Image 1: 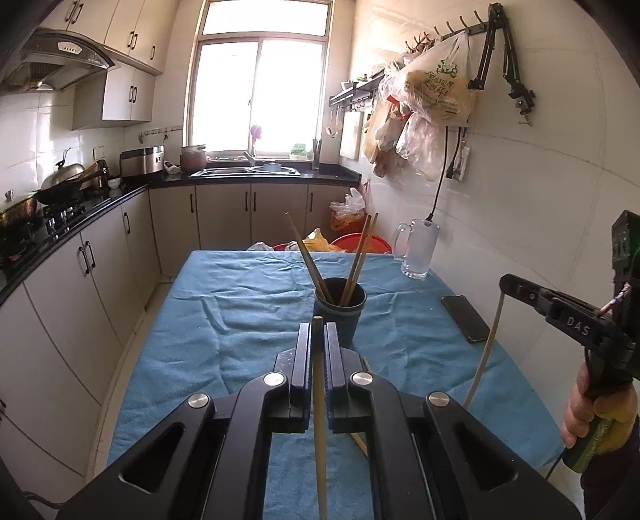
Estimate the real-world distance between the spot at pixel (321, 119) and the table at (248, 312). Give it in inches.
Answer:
72.8 inches.
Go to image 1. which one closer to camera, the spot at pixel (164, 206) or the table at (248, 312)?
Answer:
The table at (248, 312).
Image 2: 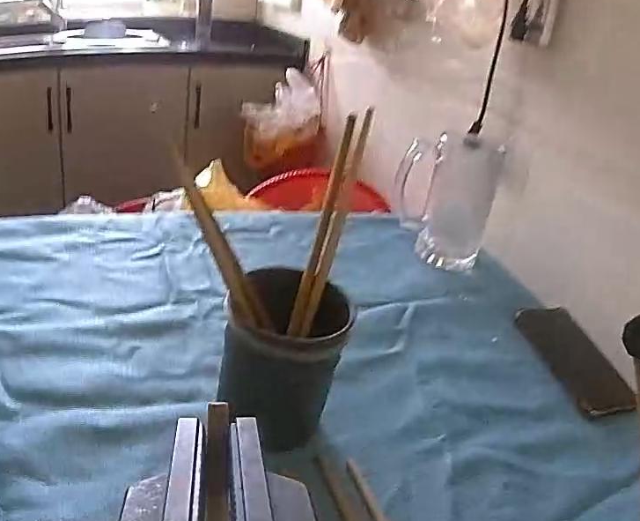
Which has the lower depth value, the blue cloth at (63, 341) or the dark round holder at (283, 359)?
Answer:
The dark round holder.
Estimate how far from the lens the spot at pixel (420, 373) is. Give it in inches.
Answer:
18.1 inches.
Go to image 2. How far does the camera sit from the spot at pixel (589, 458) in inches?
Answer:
15.7 inches.
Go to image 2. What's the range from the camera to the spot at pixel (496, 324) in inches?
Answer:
21.9 inches.
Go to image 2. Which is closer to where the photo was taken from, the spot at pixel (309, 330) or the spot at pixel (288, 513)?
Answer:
The spot at pixel (288, 513).
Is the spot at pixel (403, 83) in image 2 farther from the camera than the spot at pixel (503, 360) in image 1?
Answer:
Yes.
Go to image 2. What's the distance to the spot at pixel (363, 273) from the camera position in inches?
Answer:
23.6 inches.
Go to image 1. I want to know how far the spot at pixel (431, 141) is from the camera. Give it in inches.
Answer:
28.7 inches.
